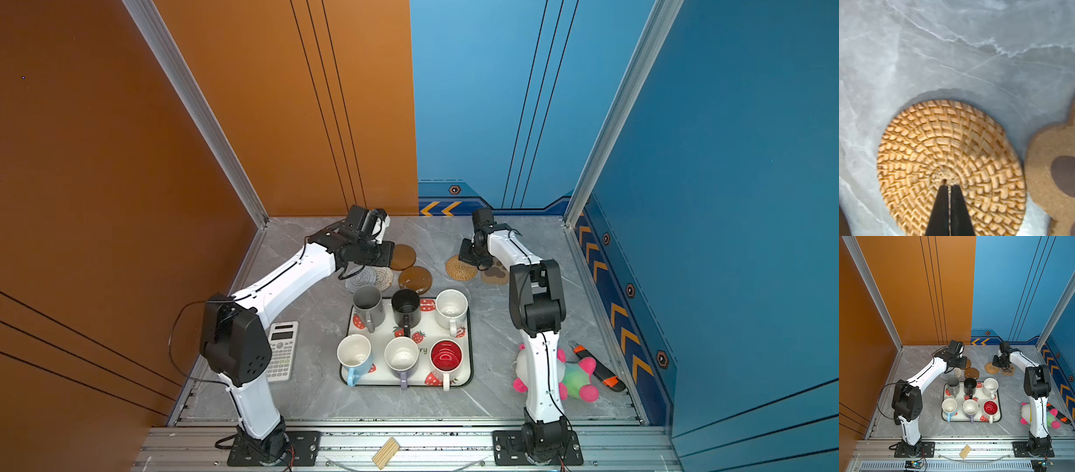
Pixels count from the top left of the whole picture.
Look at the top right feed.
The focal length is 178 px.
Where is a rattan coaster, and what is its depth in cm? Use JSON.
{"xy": [952, 153], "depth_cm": 11.7}
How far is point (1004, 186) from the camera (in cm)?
10.9
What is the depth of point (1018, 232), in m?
0.115
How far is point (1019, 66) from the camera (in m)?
0.106
